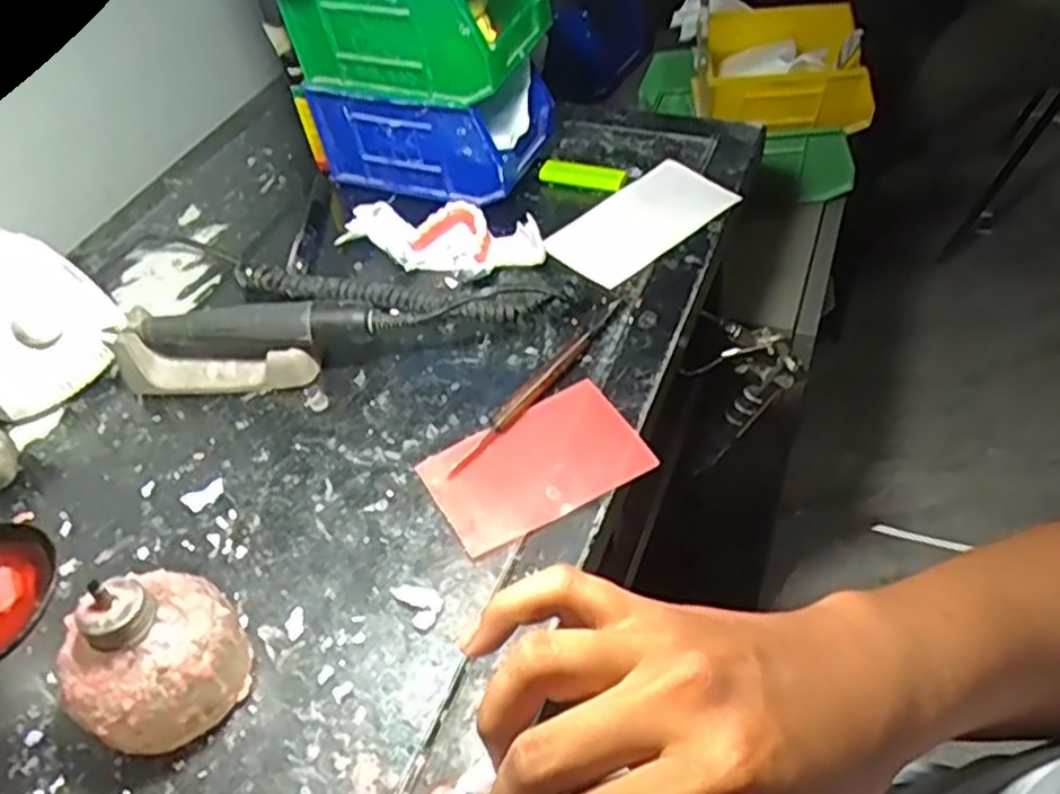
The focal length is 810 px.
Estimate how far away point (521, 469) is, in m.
0.464
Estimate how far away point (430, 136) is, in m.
0.619
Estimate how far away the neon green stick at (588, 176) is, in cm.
65.2
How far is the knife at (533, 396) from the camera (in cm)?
50.0
